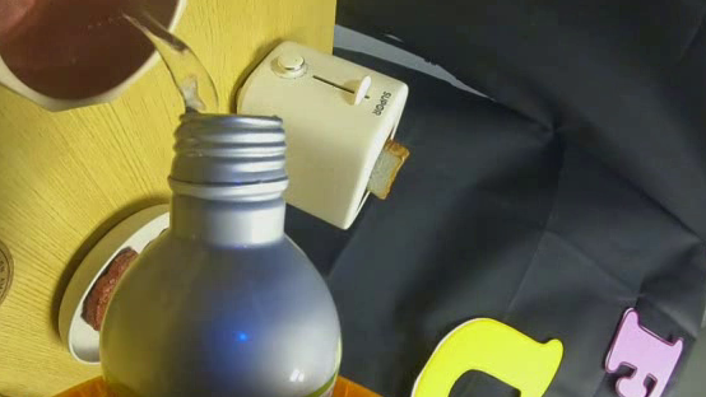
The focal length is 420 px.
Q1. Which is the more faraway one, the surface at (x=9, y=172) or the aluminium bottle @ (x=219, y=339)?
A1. The surface at (x=9, y=172) is further away.

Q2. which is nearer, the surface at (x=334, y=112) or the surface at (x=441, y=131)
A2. Closer: the surface at (x=334, y=112)

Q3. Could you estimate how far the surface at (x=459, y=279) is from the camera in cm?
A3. 71.1 cm from the camera.

